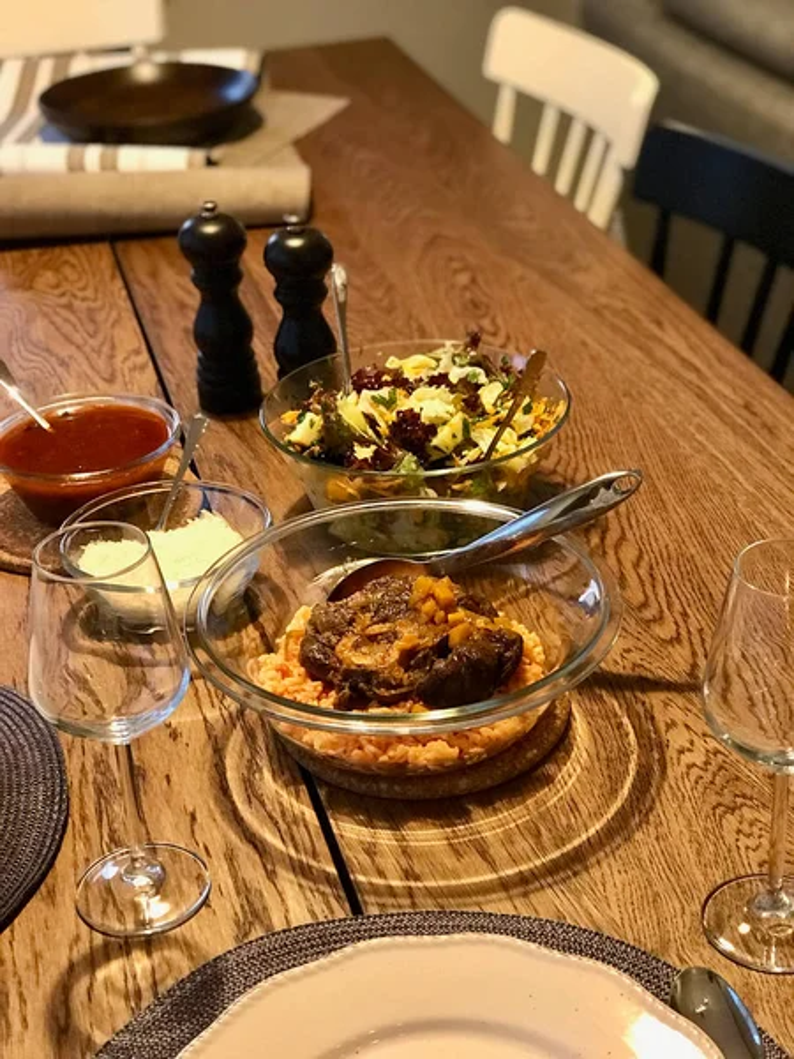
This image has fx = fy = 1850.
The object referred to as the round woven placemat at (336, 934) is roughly 35.0 cm long.
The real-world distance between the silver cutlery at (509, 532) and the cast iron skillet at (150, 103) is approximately 112.8 cm.
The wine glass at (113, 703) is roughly 7.7 cm across.
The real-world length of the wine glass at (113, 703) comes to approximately 22.4 cm.
